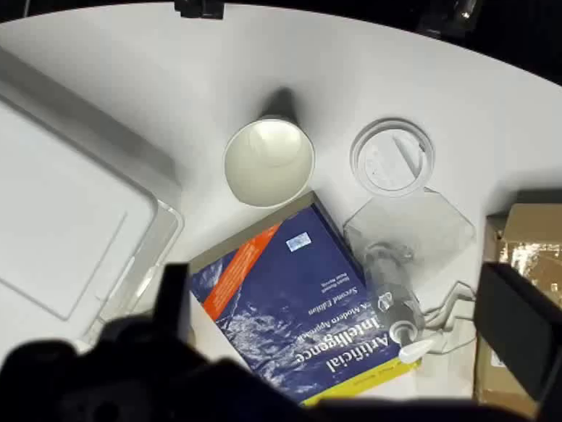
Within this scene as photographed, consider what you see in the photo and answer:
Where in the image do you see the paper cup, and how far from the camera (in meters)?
[269, 163], 0.545 meters

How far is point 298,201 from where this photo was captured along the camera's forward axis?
2.004 ft

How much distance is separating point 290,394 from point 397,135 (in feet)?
1.08

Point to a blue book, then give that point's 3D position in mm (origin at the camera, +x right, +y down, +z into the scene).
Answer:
(300,301), at (22, 102, 604)

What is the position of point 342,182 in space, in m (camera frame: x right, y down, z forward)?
(0.069, -0.033, 0.618)

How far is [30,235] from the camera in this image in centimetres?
52.6

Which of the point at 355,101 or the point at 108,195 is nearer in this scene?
the point at 108,195

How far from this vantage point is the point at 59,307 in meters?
0.55

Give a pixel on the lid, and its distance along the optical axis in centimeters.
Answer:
(392, 157), 60.7 centimeters

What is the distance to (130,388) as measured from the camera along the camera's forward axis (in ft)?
0.35

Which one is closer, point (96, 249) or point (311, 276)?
point (96, 249)

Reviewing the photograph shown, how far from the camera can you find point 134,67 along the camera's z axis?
58.2cm

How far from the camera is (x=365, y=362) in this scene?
0.63 meters

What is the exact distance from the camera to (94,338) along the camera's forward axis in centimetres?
57.1

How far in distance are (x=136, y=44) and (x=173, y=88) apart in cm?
6.1

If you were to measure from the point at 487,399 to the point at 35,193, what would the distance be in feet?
1.79

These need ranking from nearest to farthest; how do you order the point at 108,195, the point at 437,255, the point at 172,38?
the point at 108,195
the point at 172,38
the point at 437,255

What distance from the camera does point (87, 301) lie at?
54.0cm

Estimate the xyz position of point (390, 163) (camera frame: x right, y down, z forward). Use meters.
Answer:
(0.121, -0.053, 0.610)

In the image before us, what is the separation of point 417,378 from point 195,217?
33.7 cm
